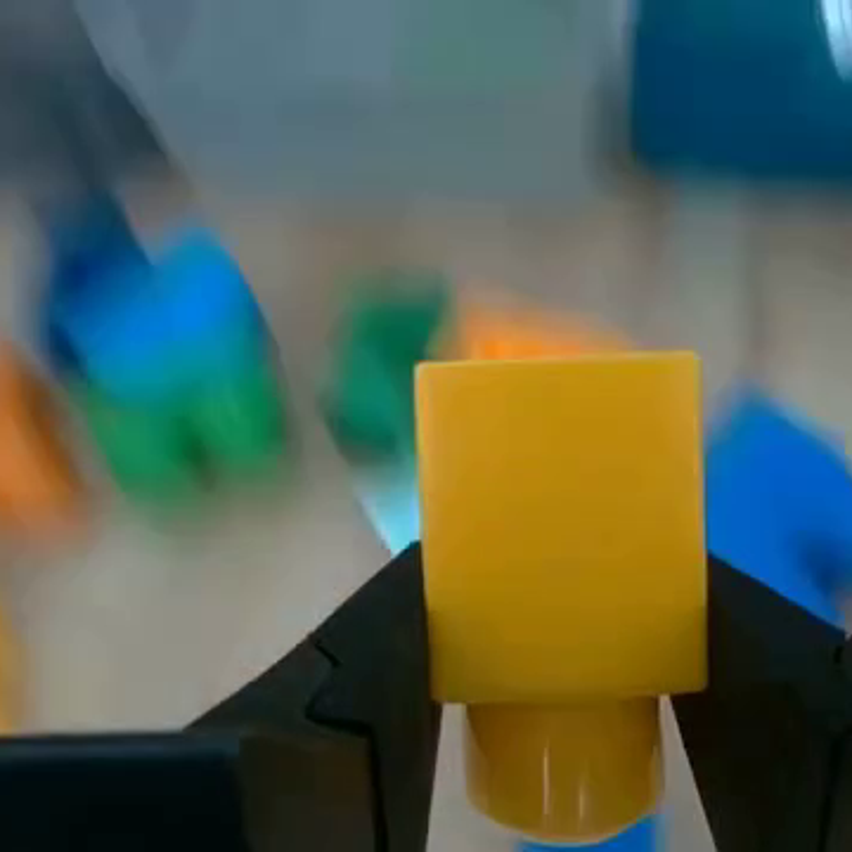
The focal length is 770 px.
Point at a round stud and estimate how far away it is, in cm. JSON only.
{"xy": [564, 770], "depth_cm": 8.4}
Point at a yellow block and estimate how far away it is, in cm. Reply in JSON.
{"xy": [564, 533], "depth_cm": 8.1}
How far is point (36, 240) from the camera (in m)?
0.349
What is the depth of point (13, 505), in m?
0.253
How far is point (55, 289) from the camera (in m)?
0.304
